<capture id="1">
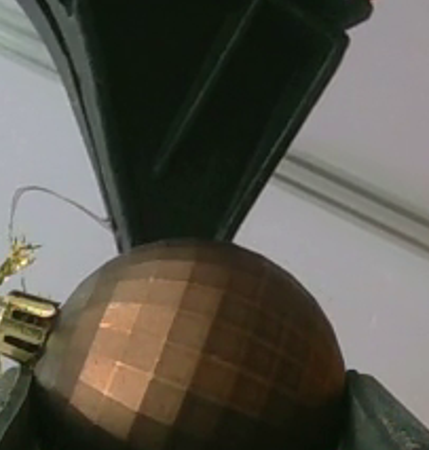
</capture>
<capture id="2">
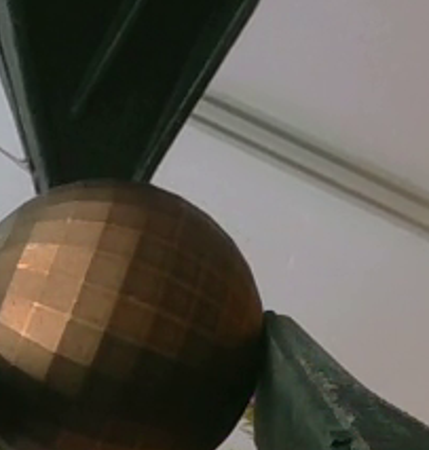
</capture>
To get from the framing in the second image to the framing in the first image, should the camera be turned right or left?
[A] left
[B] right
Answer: [A]
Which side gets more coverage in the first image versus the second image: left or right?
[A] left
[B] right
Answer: [A]
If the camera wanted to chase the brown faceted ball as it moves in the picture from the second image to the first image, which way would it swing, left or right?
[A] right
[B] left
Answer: [A]
